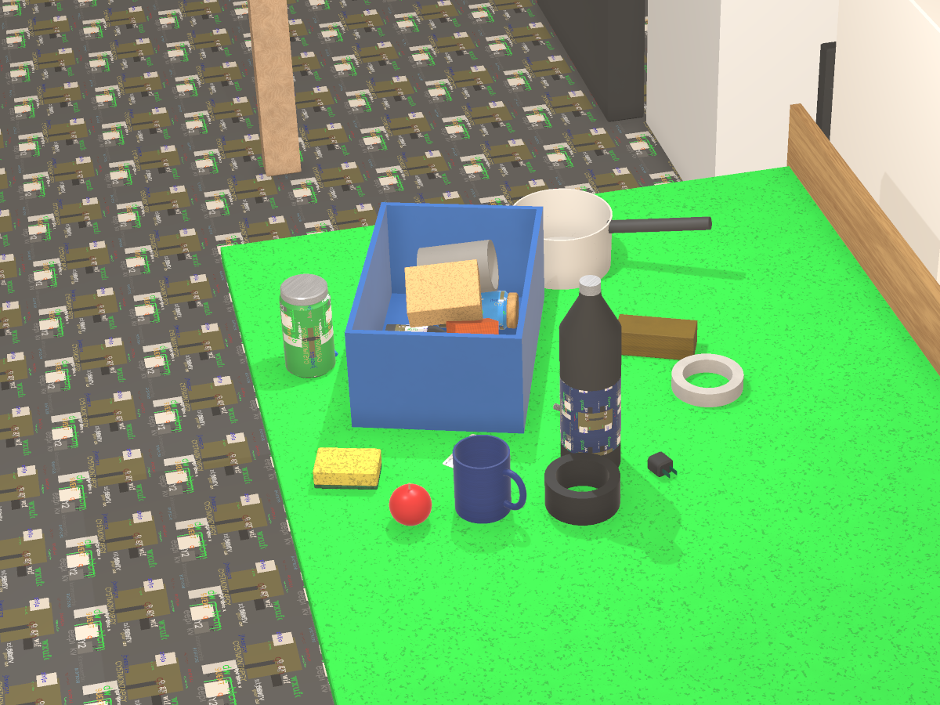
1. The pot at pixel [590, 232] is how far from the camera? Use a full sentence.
The photo places the pot at pixel [590, 232] at a depth of 3.72 meters.
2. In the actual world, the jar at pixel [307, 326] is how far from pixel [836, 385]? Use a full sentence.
A string stretched from the jar at pixel [307, 326] to pixel [836, 385] would measure 0.81 meters.
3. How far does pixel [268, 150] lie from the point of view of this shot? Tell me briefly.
Pixel [268, 150] has a depth from the camera of 5.28 meters.
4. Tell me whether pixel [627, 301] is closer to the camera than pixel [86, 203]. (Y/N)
Y
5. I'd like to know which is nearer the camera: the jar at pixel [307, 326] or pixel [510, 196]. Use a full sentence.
In the depth comparison of the jar at pixel [307, 326] and pixel [510, 196], the closer one is the jar at pixel [307, 326].
